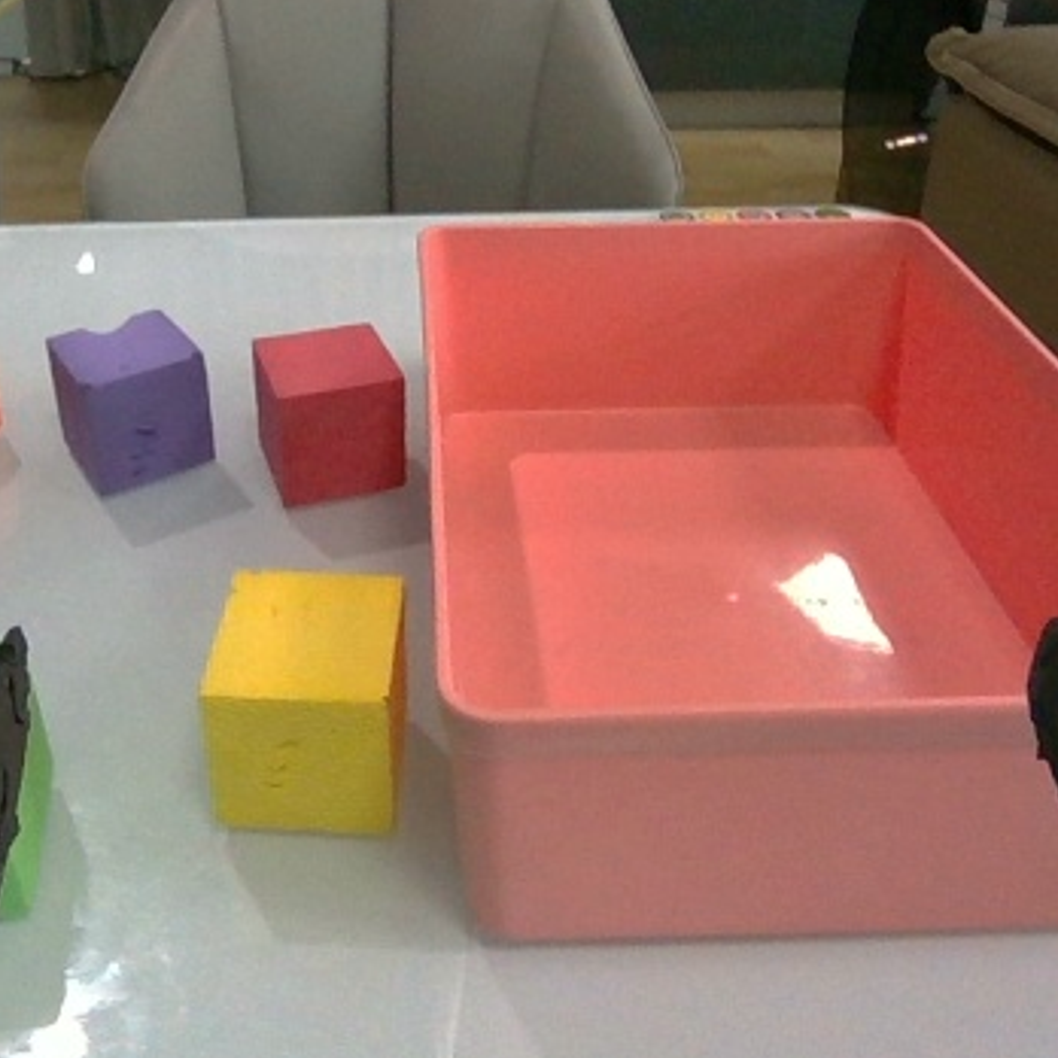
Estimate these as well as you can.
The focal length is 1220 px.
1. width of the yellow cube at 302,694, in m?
about 0.063 meters
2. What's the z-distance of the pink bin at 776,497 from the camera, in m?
about 0.565 meters
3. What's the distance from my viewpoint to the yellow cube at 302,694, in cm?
about 37.8 centimeters
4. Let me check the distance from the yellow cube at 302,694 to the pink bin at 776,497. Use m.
about 0.284 meters
